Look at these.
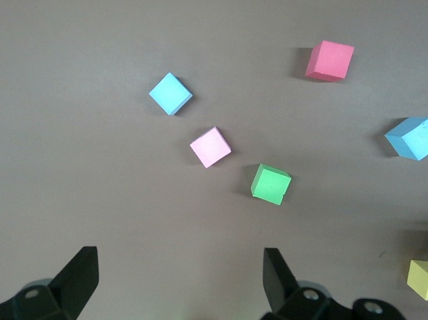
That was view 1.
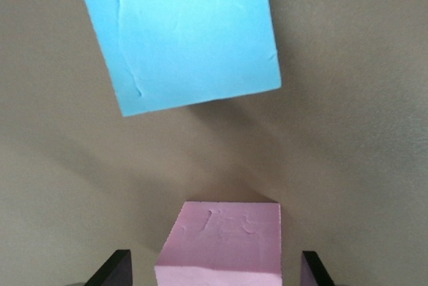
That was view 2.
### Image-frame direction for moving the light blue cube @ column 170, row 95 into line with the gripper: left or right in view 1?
right

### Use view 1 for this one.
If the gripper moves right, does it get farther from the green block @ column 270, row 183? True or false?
false

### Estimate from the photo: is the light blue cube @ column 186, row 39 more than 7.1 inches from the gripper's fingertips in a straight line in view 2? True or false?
false

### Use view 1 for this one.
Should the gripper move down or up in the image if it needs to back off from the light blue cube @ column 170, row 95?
down

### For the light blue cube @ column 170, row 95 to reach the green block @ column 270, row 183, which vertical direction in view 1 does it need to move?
down

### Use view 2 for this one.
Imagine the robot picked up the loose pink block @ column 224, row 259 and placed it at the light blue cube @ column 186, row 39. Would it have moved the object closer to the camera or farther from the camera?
closer

